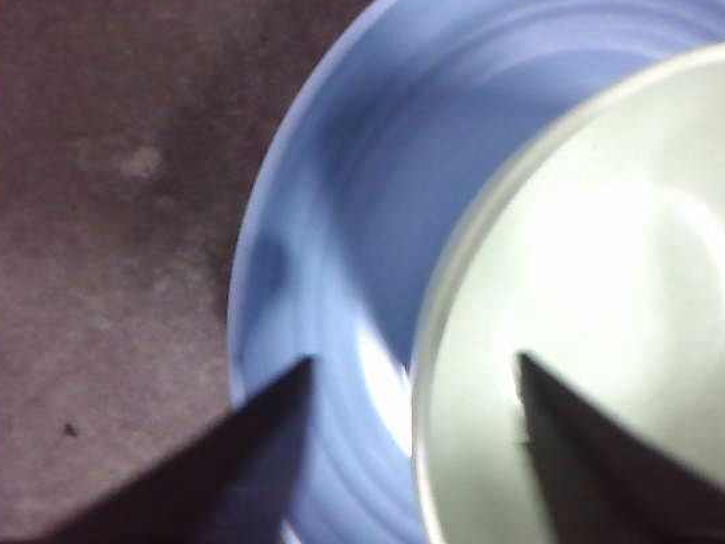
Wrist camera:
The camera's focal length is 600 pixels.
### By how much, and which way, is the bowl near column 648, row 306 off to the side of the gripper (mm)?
63 mm right

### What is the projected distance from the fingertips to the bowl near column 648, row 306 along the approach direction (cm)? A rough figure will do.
4 cm

